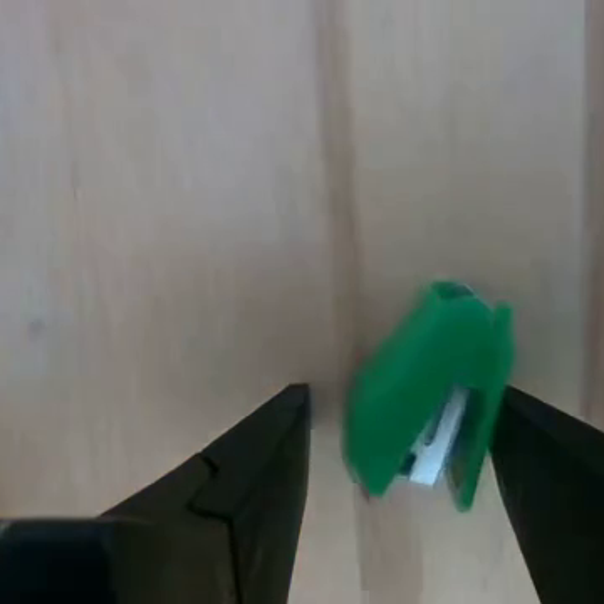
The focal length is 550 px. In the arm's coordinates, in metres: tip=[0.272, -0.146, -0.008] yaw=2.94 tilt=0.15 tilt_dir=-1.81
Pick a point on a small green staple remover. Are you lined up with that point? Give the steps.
Small green staple remover: pixel (435, 359)
Where the gripper would land: (396, 402)
Offset right in the picture ~ 0.006 m
Offset up in the picture ~ 0.012 m
Picture right, in the arm's axes = (cos(yaw), sin(yaw)) = (cos(2.94), sin(2.94)) = (-0.980, 0.200)
Picture up, in the arm's axes = (-sin(yaw), cos(yaw)) = (-0.200, -0.980)
Move = offset right * picture right + offset up * picture up = 0.006 * (-0.980, 0.200) + 0.012 * (-0.200, -0.980) = (-0.008, -0.011) m
Goal = tip + move = (0.272, -0.146) + (-0.008, -0.011) = (0.264, -0.157) m
Distance to move = sqrt((-0.008)**2 + (-0.011)**2) = 0.014 m
Lined up (within 0.02 m)? 0.014 < 0.02, so yes
